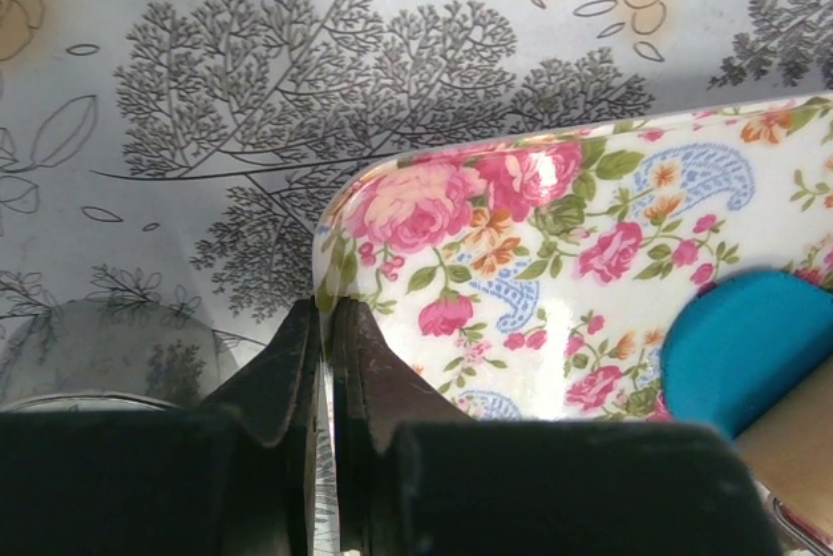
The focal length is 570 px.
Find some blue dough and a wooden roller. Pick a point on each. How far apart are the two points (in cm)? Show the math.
Blue dough: at (756, 333), depth ≈ 18.1 cm
Wooden roller: at (823, 443), depth ≈ 17.7 cm
Difference in the image plane ≈ 3.8 cm
Depth difference = 18.1 − 17.7 = 0.4 cm
Total distance = √(difference in the image plane² + depth difference²) = √(3.8² + 0.4²) = 3.8 cm
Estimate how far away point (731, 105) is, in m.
0.146
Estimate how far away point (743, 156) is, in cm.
15.6
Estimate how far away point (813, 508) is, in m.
0.174
